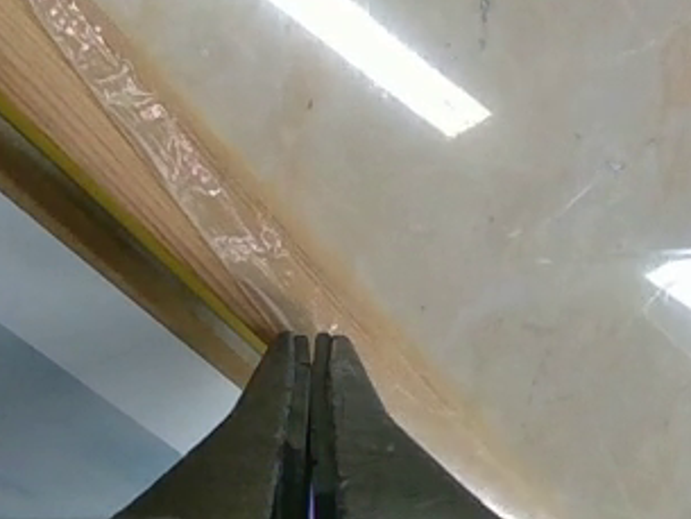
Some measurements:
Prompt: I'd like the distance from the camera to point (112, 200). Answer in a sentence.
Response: The range from the camera to point (112, 200) is 150 millimeters.

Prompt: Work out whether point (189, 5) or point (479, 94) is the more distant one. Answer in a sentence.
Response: For point (189, 5) versus point (479, 94), the deeper object is point (479, 94).

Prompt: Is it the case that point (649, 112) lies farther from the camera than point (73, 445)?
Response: yes

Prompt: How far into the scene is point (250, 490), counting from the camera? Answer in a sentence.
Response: The camera sees point (250, 490) at a depth of 87 millimeters.

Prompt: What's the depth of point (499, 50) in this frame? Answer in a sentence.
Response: The camera is separated from point (499, 50) by 187 millimeters.

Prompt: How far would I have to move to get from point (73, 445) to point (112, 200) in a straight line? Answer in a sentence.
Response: The real-world distance between point (73, 445) and point (112, 200) is approximately 40 millimeters.

